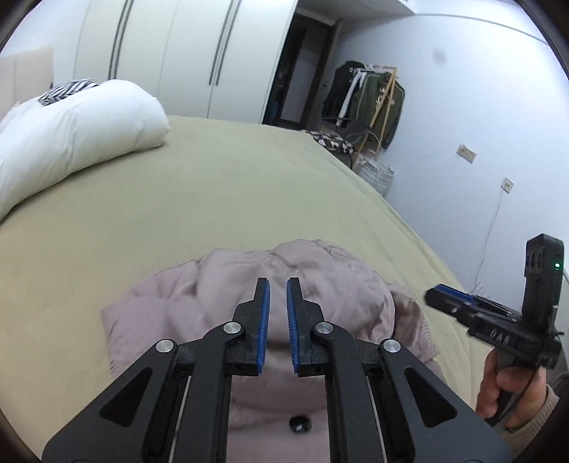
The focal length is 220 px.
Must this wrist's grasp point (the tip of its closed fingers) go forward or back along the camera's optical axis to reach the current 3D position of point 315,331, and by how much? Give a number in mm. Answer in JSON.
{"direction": "back", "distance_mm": 55}

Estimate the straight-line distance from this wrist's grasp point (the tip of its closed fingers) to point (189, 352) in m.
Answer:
0.074

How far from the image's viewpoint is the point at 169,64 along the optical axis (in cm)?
126.2

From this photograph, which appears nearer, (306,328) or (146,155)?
(306,328)

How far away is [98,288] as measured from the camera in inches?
11.25

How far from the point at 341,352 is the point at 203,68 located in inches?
80.66

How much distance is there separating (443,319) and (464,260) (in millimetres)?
1352

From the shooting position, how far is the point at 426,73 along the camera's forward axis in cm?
138.5

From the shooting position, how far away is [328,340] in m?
0.071

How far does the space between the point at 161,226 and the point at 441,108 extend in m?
2.224

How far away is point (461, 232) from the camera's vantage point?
4.245ft

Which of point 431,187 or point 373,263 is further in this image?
point 431,187

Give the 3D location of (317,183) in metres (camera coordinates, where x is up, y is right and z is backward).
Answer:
(0.171, 0.141, -0.816)

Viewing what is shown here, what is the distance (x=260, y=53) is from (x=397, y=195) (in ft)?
6.150

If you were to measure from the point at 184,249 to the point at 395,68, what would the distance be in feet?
7.903

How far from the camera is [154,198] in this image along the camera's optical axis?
0.520m

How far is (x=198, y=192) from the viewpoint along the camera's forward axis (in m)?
0.591

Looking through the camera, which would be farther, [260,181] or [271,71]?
[271,71]

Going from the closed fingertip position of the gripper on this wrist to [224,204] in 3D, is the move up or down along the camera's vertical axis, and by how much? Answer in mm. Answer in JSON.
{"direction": "up", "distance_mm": 99}

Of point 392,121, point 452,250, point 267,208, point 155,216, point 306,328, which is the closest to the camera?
point 306,328

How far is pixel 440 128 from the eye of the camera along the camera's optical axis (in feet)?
4.625

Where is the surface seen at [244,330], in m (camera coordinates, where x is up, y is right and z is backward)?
(-0.039, -0.014, -0.077)

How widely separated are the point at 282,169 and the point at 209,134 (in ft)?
1.568

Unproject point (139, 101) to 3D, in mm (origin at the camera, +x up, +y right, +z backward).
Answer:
(460, -511, -571)

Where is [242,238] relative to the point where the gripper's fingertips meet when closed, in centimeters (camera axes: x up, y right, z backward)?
(1.3, -8.4, -36.0)

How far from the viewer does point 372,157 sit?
2.138 meters

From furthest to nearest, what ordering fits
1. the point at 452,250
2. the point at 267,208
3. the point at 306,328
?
the point at 452,250, the point at 267,208, the point at 306,328
